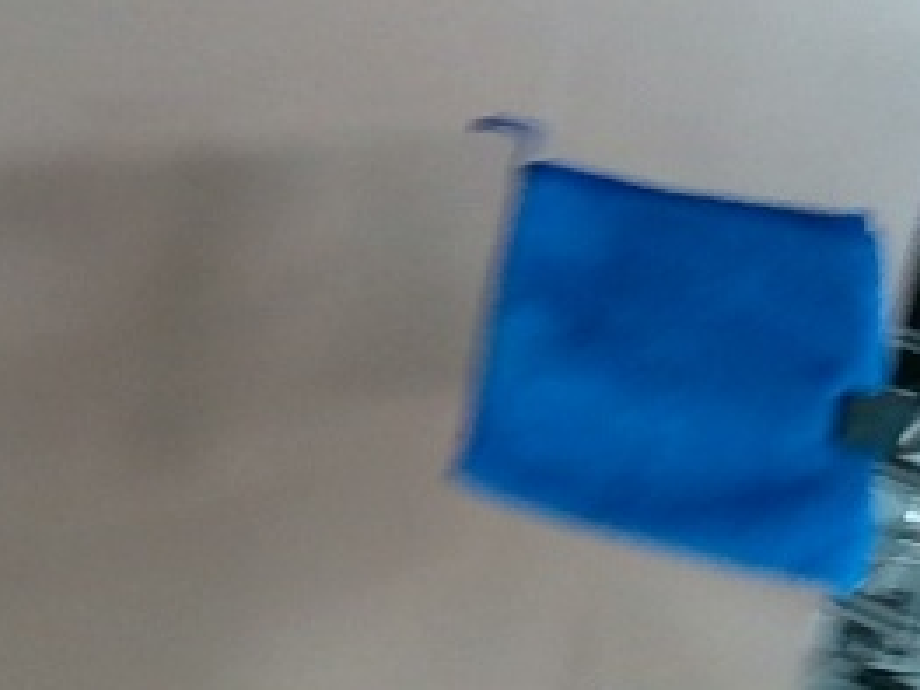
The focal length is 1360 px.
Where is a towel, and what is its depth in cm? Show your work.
Location: (680, 369)
Edge pixels: (484, 334), (848, 404)
Size in the image = √((848 - 484)² + (404 - 334)²) = 371 px
True size ≈ 14.7 cm
Depth = focal length × true size / size in the image = 1360 × 14.7 / 371 = 53.9 cm
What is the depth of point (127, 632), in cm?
71.2
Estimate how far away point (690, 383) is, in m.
0.549
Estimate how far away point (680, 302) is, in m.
0.558
